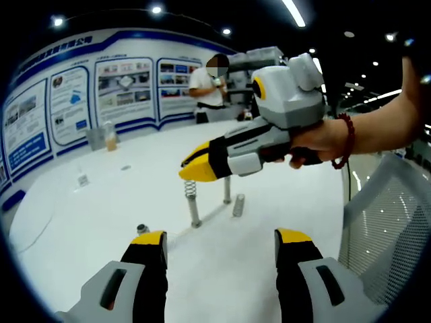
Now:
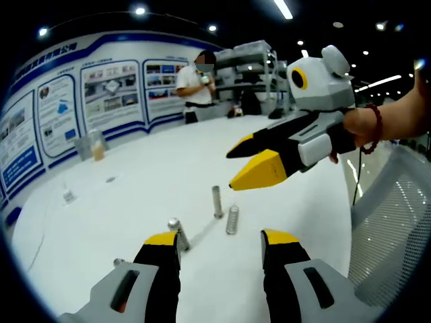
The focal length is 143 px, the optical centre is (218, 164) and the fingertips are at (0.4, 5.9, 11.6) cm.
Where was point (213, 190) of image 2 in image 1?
[225, 179]
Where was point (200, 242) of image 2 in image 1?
[209, 222]
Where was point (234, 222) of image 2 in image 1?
[240, 207]
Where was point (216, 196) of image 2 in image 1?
[226, 184]
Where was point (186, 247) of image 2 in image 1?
[197, 222]
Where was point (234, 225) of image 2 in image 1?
[240, 210]
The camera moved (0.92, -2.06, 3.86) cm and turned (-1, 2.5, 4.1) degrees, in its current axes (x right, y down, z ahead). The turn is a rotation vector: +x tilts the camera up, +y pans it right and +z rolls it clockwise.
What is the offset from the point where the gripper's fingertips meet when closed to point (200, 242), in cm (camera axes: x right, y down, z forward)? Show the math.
Same point in image 1: (209, 222)
Lens distortion: too large to triangulate
Depth ≈ 18.2 cm
Right of the camera ≈ -2.6 cm
Down from the camera ≈ 11.1 cm
Offset = (right, down, depth) − fingertips = (-2.6, 11.1, 18.2) − (0.4, 5.9, 11.6) = (-3.0, 5.2, 6.6) cm
Is that point where the fingertips would close? no
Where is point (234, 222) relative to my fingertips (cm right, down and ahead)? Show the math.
Same point in image 1: (240, 207)
Lens distortion: too large to triangulate
Depth ≈ 20.4 cm
Right of the camera ≈ 2.4 cm
Down from the camera ≈ 8.7 cm
Offset = (right, down, depth) − fingertips = (2.4, 8.7, 20.4) − (0.4, 5.9, 11.6) = (2.0, 2.8, 8.8) cm
Is that point where the fingertips would close? no
